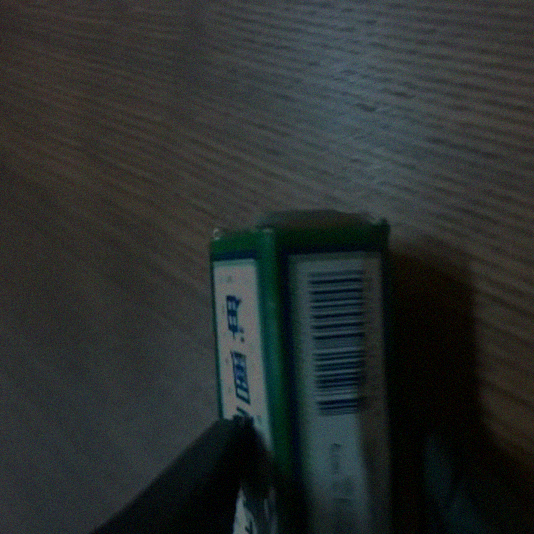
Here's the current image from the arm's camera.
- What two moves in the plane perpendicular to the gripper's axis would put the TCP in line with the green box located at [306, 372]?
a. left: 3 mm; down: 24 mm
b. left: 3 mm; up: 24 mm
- b.
